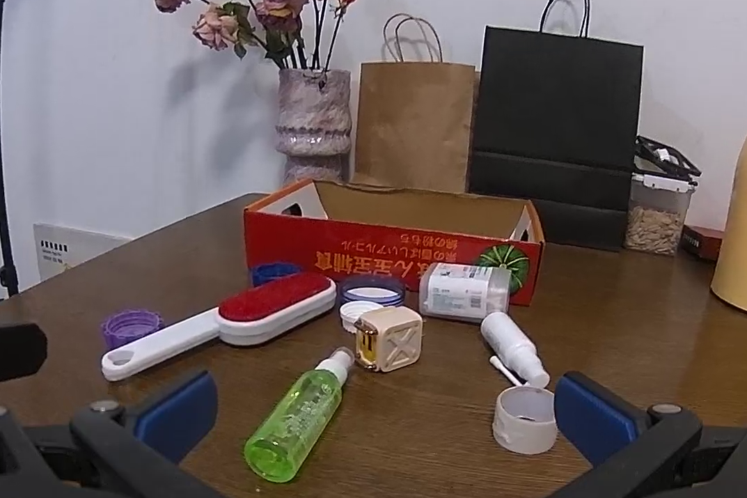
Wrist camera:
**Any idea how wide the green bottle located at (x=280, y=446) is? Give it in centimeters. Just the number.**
3.1

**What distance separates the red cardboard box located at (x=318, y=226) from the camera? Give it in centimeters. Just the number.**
54.9

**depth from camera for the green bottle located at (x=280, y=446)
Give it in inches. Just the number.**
10.3

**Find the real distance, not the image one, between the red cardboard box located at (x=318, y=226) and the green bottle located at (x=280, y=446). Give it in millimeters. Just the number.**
317

